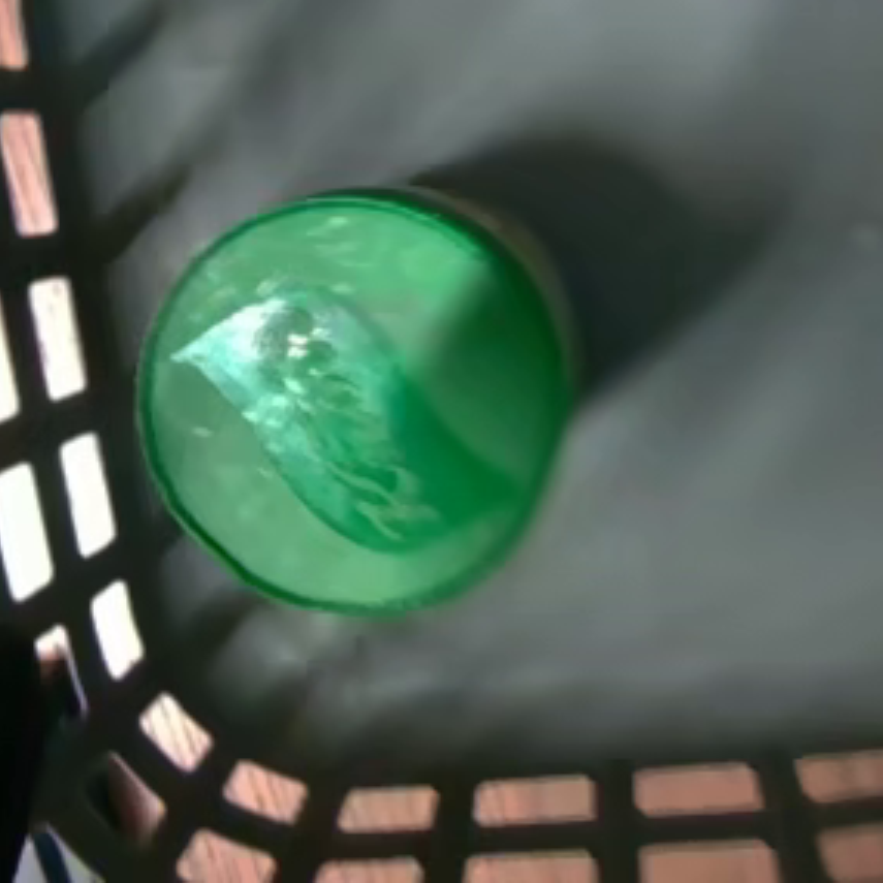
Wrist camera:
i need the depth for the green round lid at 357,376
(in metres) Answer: 0.150
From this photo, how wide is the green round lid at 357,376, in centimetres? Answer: 6.4
